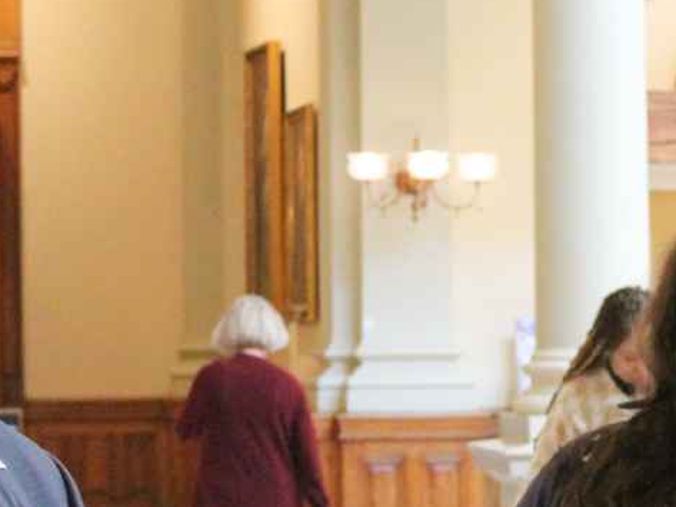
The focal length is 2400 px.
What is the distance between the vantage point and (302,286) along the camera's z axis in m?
15.6

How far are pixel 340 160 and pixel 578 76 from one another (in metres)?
3.31

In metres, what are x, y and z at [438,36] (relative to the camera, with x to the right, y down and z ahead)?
(0.61, -1.32, 14.56)

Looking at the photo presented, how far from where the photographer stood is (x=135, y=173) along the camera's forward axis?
60.3ft

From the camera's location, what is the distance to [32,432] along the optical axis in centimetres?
1806

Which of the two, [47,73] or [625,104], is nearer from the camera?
[625,104]

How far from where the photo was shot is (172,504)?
1820 cm

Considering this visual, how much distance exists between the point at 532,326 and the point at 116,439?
4.77 metres

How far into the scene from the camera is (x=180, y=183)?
60.4 feet

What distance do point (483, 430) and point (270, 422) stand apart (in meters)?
3.98

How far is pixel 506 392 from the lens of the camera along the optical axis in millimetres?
14750

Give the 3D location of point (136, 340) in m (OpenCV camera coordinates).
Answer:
(-1.53, 0.67, 18.42)

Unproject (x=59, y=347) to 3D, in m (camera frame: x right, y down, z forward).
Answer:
(-2.12, 0.72, 18.43)

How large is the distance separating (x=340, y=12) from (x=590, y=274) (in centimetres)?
367

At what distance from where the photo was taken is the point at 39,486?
2.56 m

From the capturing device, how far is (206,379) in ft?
35.3

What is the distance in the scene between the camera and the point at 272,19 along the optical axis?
1676 cm

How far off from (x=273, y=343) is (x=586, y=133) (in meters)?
1.85

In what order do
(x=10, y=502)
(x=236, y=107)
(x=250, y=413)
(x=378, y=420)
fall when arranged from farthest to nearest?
1. (x=236, y=107)
2. (x=378, y=420)
3. (x=250, y=413)
4. (x=10, y=502)

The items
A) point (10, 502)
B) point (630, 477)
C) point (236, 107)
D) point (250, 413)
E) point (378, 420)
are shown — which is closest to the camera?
point (10, 502)

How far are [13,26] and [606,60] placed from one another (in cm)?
764

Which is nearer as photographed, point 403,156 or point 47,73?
point 403,156

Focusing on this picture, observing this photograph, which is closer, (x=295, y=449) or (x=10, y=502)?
(x=10, y=502)
